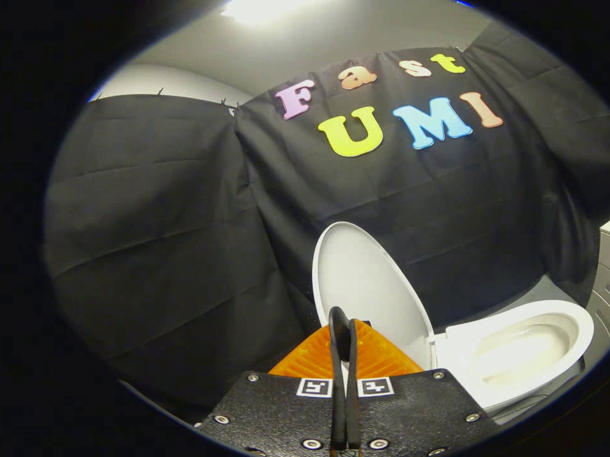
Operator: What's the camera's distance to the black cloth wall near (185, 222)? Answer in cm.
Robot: Somewhere near 80 centimeters.
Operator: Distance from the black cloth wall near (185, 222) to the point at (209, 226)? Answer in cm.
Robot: Just about 12 centimeters.
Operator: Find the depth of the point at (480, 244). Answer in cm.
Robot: Its depth is about 78 centimeters.
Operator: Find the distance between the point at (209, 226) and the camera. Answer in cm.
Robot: Its depth is about 88 centimeters.
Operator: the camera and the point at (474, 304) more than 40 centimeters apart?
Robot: yep
